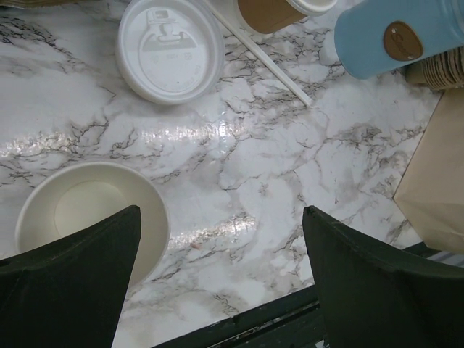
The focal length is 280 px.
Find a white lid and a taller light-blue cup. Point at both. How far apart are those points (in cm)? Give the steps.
White lid: at (170, 47), depth ~ 25.0 cm
Taller light-blue cup: at (382, 35), depth ~ 35.2 cm
Gap across the image ~ 25.1 cm
Depth gap = 35.2 - 25.0 = 10.2 cm
Total distance = sqrt(gap across the image**2 + depth gap**2) = sqrt(25.1**2 + 10.2**2) = 27.1 cm
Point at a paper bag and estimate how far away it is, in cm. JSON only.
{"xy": [429, 196], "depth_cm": 43.6}
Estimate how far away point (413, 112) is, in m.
0.511
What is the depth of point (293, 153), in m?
0.371
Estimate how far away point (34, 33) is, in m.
0.233
